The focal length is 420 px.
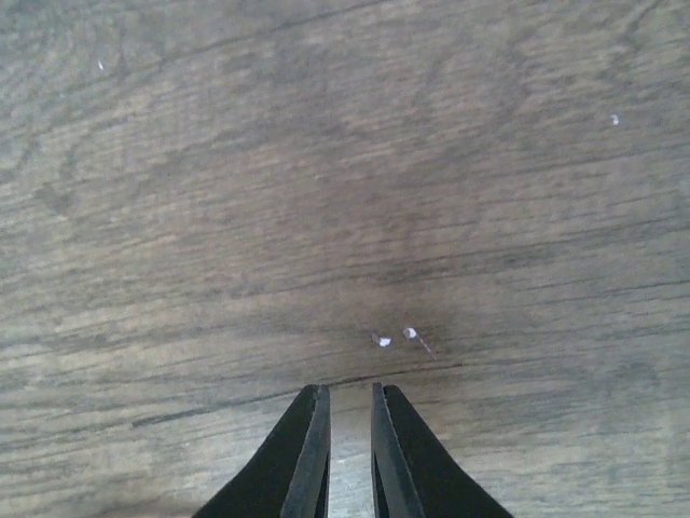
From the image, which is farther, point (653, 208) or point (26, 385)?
point (26, 385)

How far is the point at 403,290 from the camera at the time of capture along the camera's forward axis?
0.121m

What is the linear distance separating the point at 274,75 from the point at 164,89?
0.121 feet

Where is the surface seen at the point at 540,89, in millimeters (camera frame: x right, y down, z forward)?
(57, -49, 119)

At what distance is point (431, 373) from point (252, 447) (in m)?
0.057

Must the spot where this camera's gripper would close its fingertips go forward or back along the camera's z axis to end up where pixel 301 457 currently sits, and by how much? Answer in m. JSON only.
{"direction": "back", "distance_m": 0.031}

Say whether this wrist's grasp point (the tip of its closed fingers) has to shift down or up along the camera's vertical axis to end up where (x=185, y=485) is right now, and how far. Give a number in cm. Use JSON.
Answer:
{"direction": "down", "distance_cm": 3.4}

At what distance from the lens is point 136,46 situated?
138mm

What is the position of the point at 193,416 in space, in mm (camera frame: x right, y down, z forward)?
(-46, 48, 128)

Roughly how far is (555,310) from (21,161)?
177 mm

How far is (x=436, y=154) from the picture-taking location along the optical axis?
12.2 centimetres

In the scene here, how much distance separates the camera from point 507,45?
0.398 ft

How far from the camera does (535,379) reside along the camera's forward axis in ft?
0.377

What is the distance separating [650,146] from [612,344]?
0.182 ft

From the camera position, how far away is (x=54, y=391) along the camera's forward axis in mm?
135

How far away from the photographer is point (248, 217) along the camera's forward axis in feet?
0.424

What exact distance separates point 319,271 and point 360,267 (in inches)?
0.48

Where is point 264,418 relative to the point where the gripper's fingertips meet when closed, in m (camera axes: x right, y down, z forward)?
(-0.025, 0.013, 0.029)

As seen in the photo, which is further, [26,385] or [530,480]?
[26,385]

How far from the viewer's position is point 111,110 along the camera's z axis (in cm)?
13.8

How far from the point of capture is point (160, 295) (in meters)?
0.131

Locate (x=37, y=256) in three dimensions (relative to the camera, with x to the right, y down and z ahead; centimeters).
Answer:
(-10.2, -0.1, 13.8)

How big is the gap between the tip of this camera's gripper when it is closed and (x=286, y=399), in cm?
3.5

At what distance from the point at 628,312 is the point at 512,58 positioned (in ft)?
0.256
